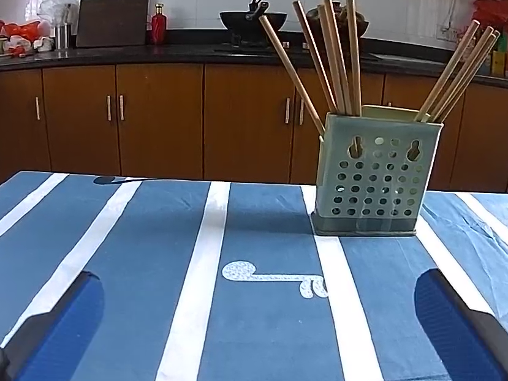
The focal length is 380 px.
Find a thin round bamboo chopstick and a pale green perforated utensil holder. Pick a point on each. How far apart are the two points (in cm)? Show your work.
Thin round bamboo chopstick: pixel (328, 96), depth ≈ 36.6 cm
Pale green perforated utensil holder: pixel (376, 157), depth ≈ 39.3 cm
Difference across the image ≈ 8.2 cm
Depth difference = 39.3 - 36.6 = 2.7 cm
Straight-line distance = sqrt(difference across the image^2 + depth difference^2) = sqrt(8.2^2 + 2.7^2) = 8.6 cm
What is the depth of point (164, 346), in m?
0.25
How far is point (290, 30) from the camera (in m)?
1.94
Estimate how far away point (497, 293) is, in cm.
31.7
